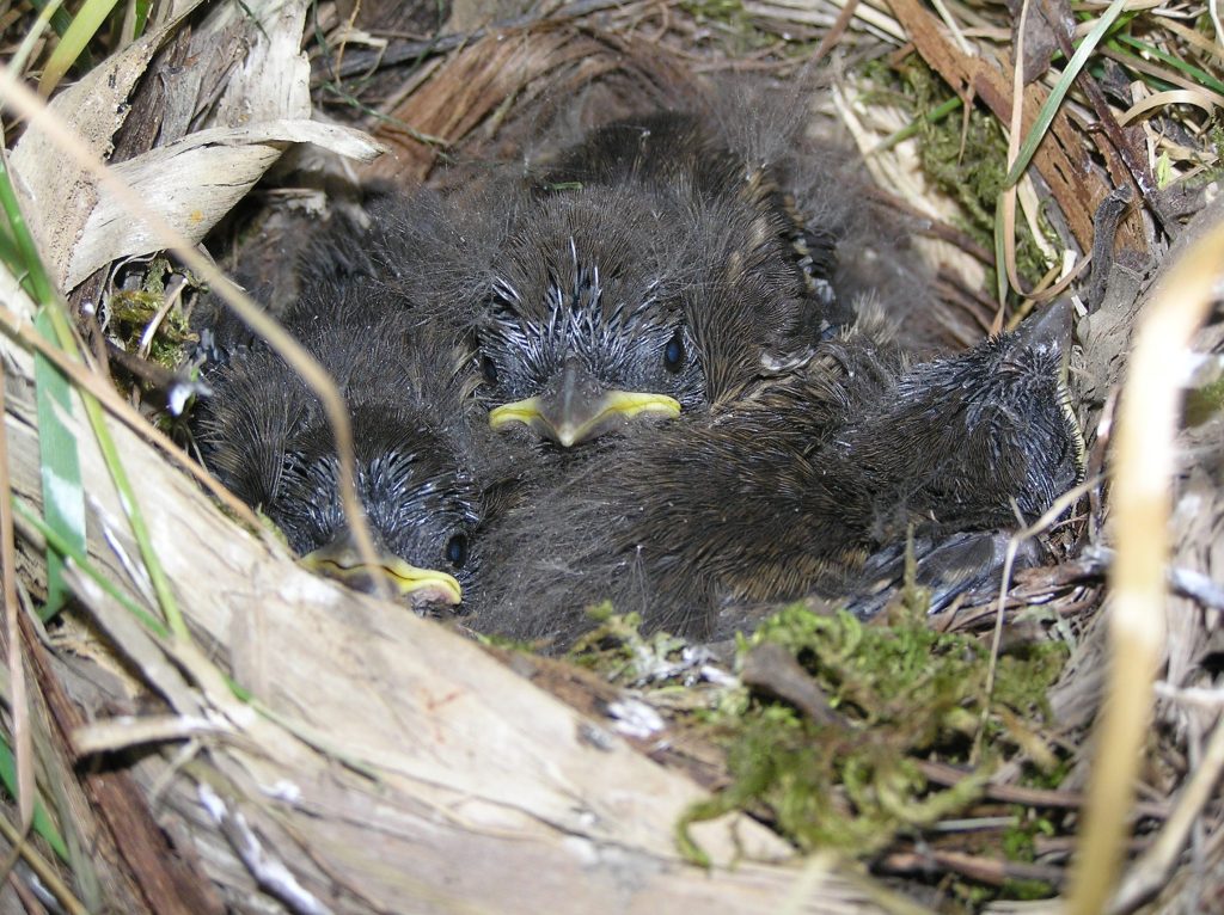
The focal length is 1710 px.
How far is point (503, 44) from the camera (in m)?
0.158
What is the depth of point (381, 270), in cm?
14.4
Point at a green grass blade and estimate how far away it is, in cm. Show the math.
Location: (56, 467)
Edges: (44, 308), (61, 607)
Size in the image = sqrt((61 - 44)**2 + (607 - 308)**2) = 299 px
Real size ~ 1.8 cm
Depth = focal length * real size / size in the image = 1710 * 1.8 / 299 = 10.3 cm
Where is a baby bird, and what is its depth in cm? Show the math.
Location: (805, 492)
Edges: (481, 609), (1064, 404)
Size in the image = sqrt((1064 - 481)**2 + (609 - 404)**2) = 618 px
Real size ~ 4.4 cm
Depth = focal length * real size / size in the image = 1710 * 4.4 / 618 = 12.2 cm
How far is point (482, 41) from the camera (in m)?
0.157
